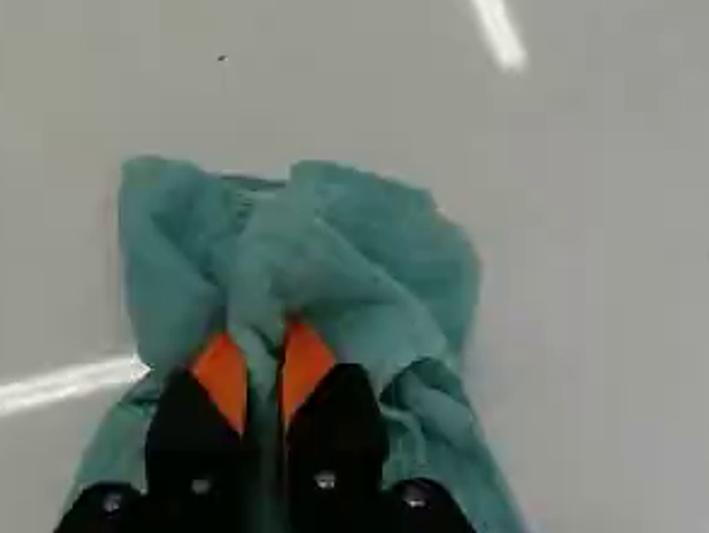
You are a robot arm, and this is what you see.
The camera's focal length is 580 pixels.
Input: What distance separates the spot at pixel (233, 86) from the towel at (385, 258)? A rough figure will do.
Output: about 11 cm
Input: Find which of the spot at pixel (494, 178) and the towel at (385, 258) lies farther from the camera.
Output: the spot at pixel (494, 178)
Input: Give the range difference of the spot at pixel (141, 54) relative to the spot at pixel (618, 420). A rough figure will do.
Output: about 4 cm
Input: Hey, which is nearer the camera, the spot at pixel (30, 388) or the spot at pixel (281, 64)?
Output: the spot at pixel (30, 388)
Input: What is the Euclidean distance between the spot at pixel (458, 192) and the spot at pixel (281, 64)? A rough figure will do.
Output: about 10 cm
